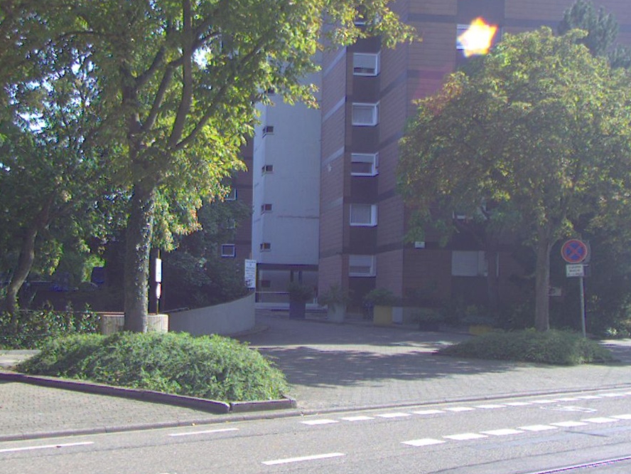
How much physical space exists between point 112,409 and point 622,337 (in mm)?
23495

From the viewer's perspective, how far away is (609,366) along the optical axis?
16940 millimetres

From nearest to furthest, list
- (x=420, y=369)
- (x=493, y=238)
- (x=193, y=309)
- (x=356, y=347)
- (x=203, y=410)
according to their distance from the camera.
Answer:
(x=203, y=410) < (x=420, y=369) < (x=356, y=347) < (x=193, y=309) < (x=493, y=238)

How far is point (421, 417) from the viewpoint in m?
9.10

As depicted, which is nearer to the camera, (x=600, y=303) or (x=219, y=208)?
(x=219, y=208)

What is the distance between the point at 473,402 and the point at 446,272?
26.6 metres

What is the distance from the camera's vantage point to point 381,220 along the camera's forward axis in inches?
1535

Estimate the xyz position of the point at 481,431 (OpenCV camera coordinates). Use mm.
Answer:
(1860, 2136, 8276)

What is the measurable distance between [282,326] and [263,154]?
2513 centimetres

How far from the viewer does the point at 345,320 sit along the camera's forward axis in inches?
1292

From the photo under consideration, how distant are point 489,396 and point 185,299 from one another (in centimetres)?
1882

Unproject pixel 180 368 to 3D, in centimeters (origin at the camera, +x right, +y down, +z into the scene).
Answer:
(-206, 192, 1047)

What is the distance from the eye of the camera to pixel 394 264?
37.1 metres

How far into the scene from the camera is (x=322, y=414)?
921 cm

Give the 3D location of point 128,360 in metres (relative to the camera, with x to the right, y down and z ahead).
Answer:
(-3.02, 1.90, 10.93)

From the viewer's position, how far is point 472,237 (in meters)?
37.5

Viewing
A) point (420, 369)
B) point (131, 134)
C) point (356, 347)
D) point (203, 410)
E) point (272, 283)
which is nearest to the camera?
point (203, 410)

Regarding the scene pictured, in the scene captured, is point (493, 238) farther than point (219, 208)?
Yes

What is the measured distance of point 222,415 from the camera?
8844 mm

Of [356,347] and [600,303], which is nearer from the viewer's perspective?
[356,347]

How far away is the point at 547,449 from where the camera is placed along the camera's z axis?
7325 millimetres

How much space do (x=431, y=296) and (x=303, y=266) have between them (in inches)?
710

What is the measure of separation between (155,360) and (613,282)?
24344mm
